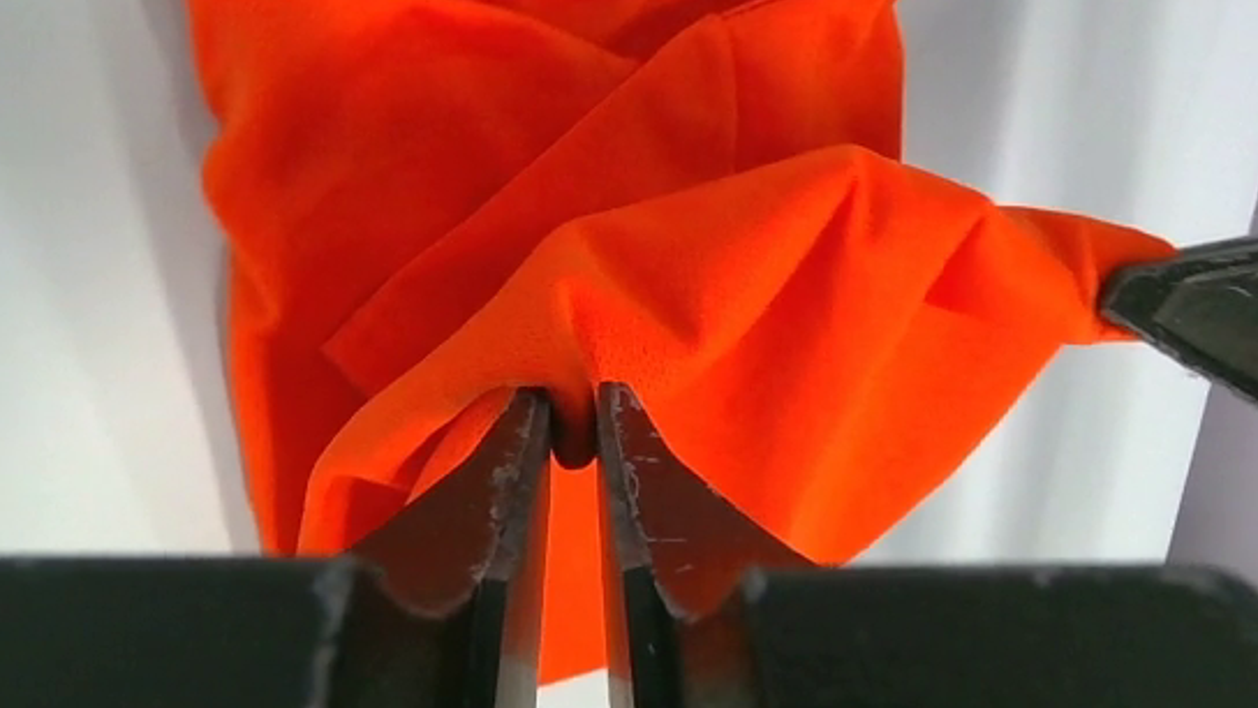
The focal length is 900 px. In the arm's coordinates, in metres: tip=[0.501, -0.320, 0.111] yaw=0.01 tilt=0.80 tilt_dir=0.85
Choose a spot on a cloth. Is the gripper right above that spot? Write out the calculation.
Cloth: pixel (570, 163)
Spot straight below the gripper: (401, 289)
Error right in the picture ≈ 0.044 m
Error up in the picture ≈ 0.024 m
Picture right, in the arm's axes = (cos(yaw), sin(yaw)) = (cos(0.01), sin(0.01)) = (1.000, 0.010)
Picture up, in the arm's axes = (-sin(yaw), cos(yaw)) = (-0.010, 1.000)
Move = error right × picture right + error up × picture up = 0.044 × (1.000, 0.010) + 0.024 × (-0.010, 1.000) = (0.044, 0.024) m
New position = tip + move = (0.501, -0.320) + (0.044, 0.024) = (0.545, -0.296) m
Distance to move = √(0.044² + 0.024²) = 0.050 m
Lined up (within 0.02 m)? 0.050 ≥ 0.02, so no
